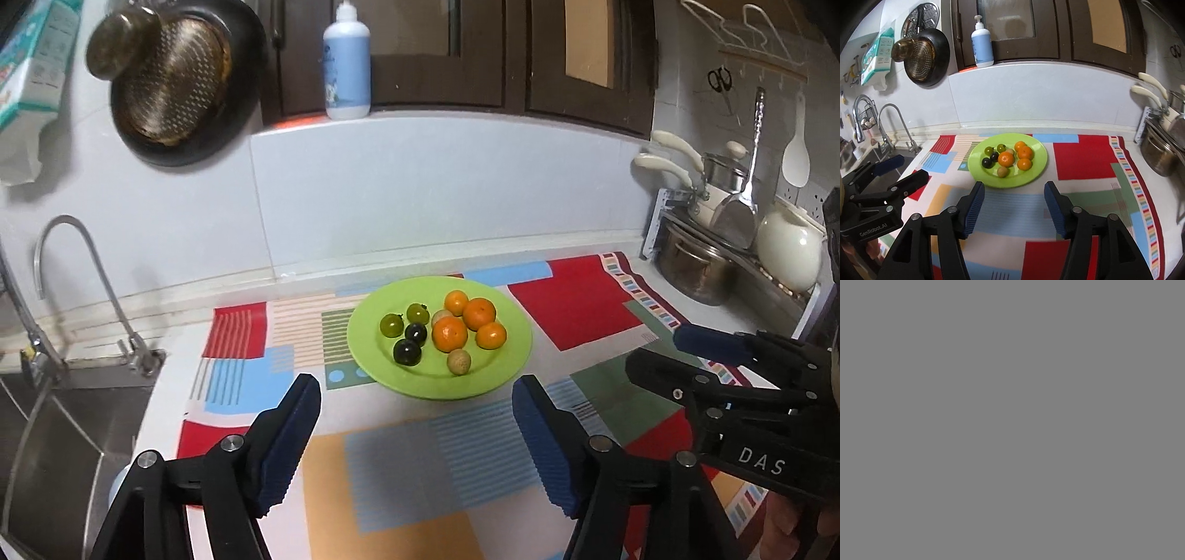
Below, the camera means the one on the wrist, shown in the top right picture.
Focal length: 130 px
**Camera-to-patchwork-patterned cloth seen at (x=1083, y=159) range?
(A) 16.3 cm
(B) 34.2 cm**
B

**Tell me how far into the scene point (x=960, y=43) sits, measured from the camera.
(A) 20.5 cm
(B) 12.6 cm
(C) 7.8 cm
(D) 33.3 cm**
D

**Need depth of point (x=912, y=185) from the camera.
(A) 9.9 cm
(B) 5.5 cm**
A

**i need the depth for point (x=1114, y=159)
(A) 68.6 cm
(B) 32.4 cm**
B

**closer one? point (x=994, y=249) / point (x=960, y=229)
(A) point (x=994, y=249)
(B) point (x=960, y=229)**
B

**I'd like the distance from the camera to point (x=1007, y=226).
(A) 22.2 cm
(B) 11.8 cm
(C) 41.7 cm**
A

**How far from the camera would you say point (x=986, y=204) is?
(A) 15.6 cm
(B) 26.5 cm
(C) 77.4 cm
(D) 45.3 cm**
B

